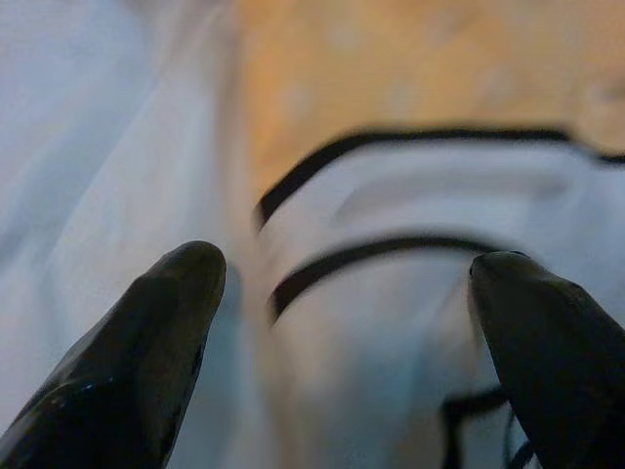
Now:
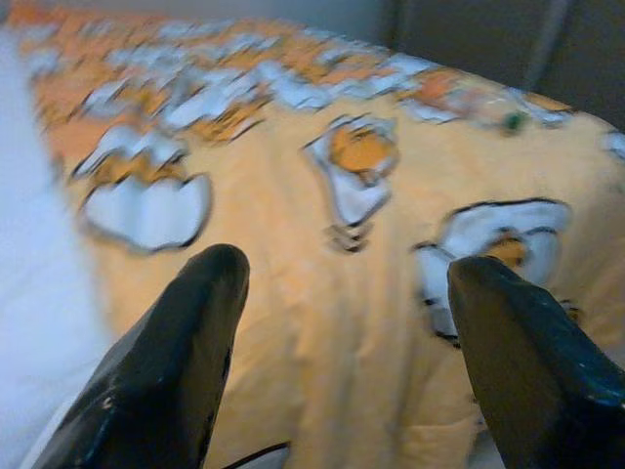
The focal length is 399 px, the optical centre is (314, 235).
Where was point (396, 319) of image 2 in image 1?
out of view
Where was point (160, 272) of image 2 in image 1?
out of view
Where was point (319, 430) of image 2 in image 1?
out of view
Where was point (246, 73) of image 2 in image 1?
out of view
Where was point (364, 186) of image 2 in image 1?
out of view
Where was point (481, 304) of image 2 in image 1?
on the gripper
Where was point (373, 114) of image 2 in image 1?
out of view
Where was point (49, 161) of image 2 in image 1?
out of view
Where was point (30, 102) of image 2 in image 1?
out of view
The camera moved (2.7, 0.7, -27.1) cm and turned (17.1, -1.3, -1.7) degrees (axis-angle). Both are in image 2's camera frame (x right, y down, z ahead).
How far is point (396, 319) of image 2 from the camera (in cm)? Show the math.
Same point in image 1: out of view, so can't triangulate
Estimated depth ≈ 37.4 cm
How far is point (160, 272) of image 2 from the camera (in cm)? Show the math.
Same point in image 1: out of view, so can't triangulate
Estimated depth ≈ 32.5 cm
